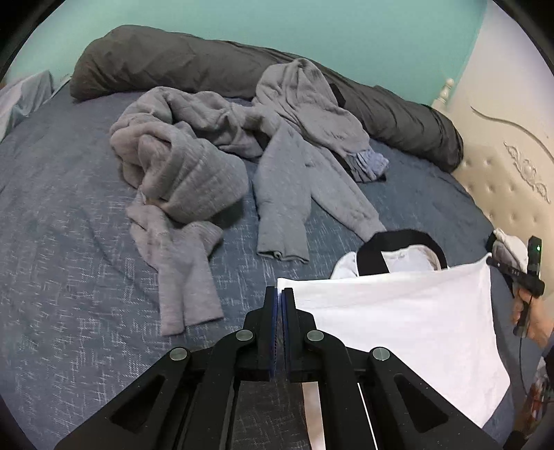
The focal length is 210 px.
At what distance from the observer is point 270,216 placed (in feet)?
0.791

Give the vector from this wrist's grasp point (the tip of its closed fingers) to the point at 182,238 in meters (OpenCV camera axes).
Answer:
(-0.083, -0.033, 0.043)

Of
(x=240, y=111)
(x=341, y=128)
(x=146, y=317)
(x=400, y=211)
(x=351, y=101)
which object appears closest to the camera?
(x=146, y=317)

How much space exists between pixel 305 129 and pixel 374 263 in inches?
13.56

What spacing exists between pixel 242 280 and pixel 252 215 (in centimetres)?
9.0

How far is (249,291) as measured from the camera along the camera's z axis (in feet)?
0.624

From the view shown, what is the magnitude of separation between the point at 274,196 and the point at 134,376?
0.783ft

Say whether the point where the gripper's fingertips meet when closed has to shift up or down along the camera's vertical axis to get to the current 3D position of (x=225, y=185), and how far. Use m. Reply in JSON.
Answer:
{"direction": "up", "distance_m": 0.081}

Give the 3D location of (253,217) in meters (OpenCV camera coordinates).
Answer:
(-0.029, -0.022, 0.254)

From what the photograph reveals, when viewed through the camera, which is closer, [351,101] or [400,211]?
[400,211]

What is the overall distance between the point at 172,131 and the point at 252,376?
0.564ft

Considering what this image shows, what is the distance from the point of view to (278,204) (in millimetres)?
255

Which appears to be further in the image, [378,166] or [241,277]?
[378,166]

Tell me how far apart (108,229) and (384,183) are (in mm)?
567

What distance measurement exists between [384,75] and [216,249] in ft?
3.878

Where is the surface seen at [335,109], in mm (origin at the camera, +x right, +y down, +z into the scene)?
(165, -361, 517)

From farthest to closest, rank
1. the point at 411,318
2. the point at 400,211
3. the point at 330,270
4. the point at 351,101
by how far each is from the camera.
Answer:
the point at 351,101
the point at 400,211
the point at 330,270
the point at 411,318

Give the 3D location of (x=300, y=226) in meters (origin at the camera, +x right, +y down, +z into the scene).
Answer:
(0.026, -0.011, 0.253)

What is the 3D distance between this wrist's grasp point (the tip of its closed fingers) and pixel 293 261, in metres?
0.101

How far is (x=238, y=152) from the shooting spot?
32.1cm

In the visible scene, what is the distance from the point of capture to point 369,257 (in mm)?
246

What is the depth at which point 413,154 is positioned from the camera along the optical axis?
818 mm

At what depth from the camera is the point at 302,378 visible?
6.3 centimetres

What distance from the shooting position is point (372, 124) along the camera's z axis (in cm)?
67.8

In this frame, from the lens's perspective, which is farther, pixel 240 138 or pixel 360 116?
pixel 360 116

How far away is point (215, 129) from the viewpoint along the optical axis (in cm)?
30.1

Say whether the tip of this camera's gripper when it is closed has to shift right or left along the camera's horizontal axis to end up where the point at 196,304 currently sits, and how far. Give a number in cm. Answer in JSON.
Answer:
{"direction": "left", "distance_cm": 6.5}
